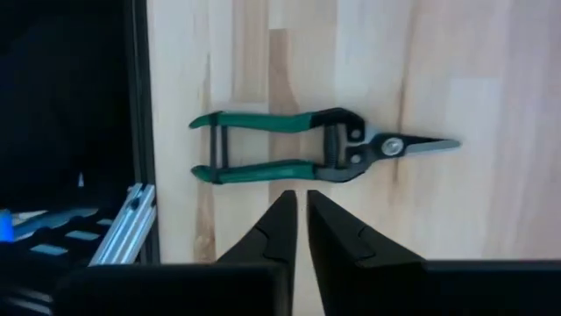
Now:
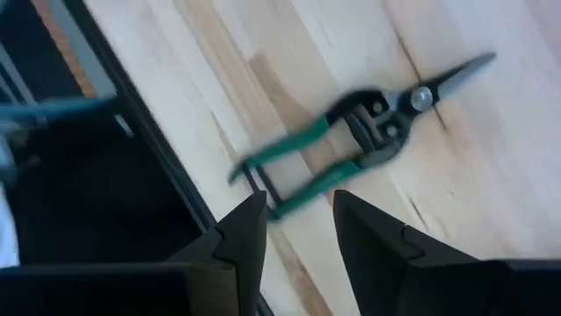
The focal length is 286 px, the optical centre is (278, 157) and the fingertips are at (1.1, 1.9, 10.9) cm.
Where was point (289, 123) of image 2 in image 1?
[274, 106]
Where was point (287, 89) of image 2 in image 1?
[289, 76]
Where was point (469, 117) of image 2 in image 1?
[417, 180]
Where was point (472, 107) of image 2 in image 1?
[423, 174]
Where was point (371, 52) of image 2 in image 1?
[375, 86]
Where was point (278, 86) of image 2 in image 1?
[283, 69]
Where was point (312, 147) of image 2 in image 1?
[281, 137]
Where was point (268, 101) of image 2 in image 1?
[267, 76]
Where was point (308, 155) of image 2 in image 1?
[274, 142]
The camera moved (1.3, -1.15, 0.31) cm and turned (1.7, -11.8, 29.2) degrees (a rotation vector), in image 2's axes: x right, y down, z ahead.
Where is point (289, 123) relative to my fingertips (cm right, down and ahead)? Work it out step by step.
In image 1: (274, 106)
Lens distortion: small
Corrected for the turn = (274, 106) rotated by (-1.7, 11.8, -29.2) degrees = (308, 108)
Parallax in x = 308 − 289 = 19 px
Pixels from centre = 308 − 278 = 30 px
Depth = (focal length × move right − pixels from centre × move ahead) ÷ parallax = (286 × 1.3 − 30 × 0.31) ÷ 19 = (371.8 − 9.3) ÷ 19 = 362.5 ÷ 19 = 19.1 cm
Right of the camera = (x − centre x) × depth ÷ focal length = (289 − 278) × 19.1 ÷ 286 = 0.7 cm
Down from the camera = (y − centre y) × depth ÷ focal length = (123 − 157) × 19.1 ÷ 286 = -2.3 cm
From the fingertips = (right, down, depth) − fingertips = (0.7, -2.3, 19.1) − (1.1, 1.9, 10.9) = (-0.4, -4.2, 8.2) cm
Between the fingers? no
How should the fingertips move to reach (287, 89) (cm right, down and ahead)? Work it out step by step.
In image 1: (289, 76)
Lens distortion: small
Corrected for the turn = (289, 76) rotated by (-1.7, 11.8, -29.2) degrees = (307, 74)
Parallax in x = 307 − 287 = 20 px
Pixels from centre = 307 − 278 = 29 px
Depth = (focal length × move right − pixels from centre × move ahead) ÷ parallax = (286 × 1.3 − 29 × 0.31) ÷ 20 = (371.8 − 8.99) ÷ 20 = 362.81 ÷ 20 = 18.1 cm
Right of the camera = (x − centre x) × depth ÷ focal length = (287 − 278) × 18.1 ÷ 286 = 0.6 cm
Down from the camera = (y − centre y) × depth ÷ focal length = (89 − 157) × 18.1 ÷ 286 = -4.3 cm
From the fingertips = (right, down, depth) − fingertips = (0.6, -4.3, 18.1) − (1.1, 1.9, 10.9) = (-0.5, -6.2, 7.2) cm
Between the fingers? no
